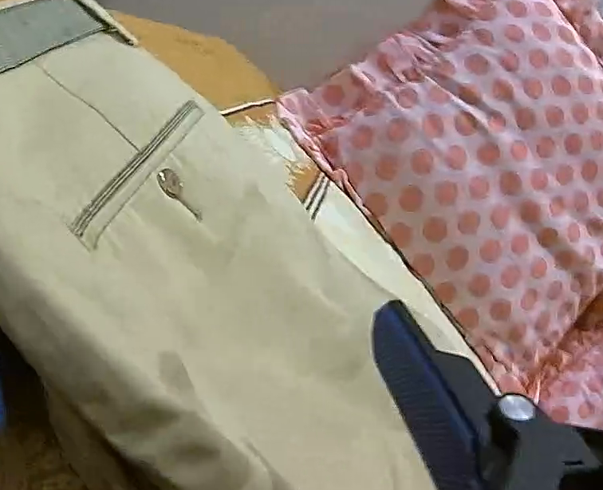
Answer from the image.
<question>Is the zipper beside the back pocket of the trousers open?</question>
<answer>There is no zipper beside the back pocket; it has a button.</answer>
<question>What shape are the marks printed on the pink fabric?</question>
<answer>They are round dots.</answer>
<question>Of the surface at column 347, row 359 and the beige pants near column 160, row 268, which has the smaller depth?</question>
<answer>the beige pants near column 160, row 268</answer>
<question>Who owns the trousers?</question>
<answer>The photo can't tell.</answer>
